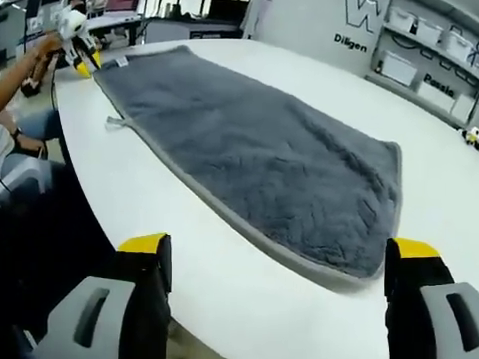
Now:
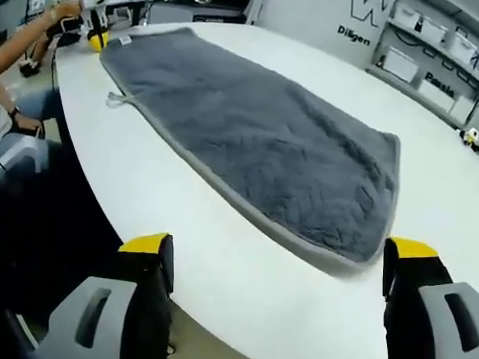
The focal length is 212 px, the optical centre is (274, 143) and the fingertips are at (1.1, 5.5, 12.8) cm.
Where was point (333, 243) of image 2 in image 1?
[337, 261]
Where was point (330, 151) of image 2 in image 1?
[331, 165]
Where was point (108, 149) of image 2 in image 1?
[108, 174]
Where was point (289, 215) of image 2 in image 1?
[291, 236]
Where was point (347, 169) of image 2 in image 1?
[348, 182]
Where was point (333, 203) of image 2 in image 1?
[336, 219]
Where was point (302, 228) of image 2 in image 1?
[304, 247]
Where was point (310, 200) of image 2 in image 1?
[312, 218]
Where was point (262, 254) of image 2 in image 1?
[264, 275]
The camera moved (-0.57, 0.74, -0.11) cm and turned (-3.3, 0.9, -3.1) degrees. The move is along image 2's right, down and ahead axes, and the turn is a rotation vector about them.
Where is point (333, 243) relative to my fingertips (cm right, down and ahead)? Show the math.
In image 1: (337, 261)
Lens distortion: too large to triangulate
Depth ≈ 16.5 cm
Right of the camera ≈ 5.2 cm
Down from the camera ≈ 8.8 cm
From the fingertips = (right, down, depth) - fingertips = (5.2, 8.8, 16.5) - (1.1, 5.5, 12.8) = (4.1, 3.3, 3.7) cm
Between the fingers? no
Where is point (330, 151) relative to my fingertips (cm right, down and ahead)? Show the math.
In image 1: (331, 165)
Lens distortion: small
Without the rotation = (331, 165) rotated by (3.3, -0.9, 3.1) degrees = (326, 156)
Disparity in y = 156 - 151 = 5 px, too small to triangulate
Depth ≈ 28.2 cm
Right of the camera ≈ 7.7 cm
Down from the camera ≈ 1.1 cm
From the fingertips = (right, down, depth) - fingertips = (7.7, 1.1, 28.2) - (1.1, 5.5, 12.8) = (6.6, -4.4, 15.4) cm
Between the fingers? no
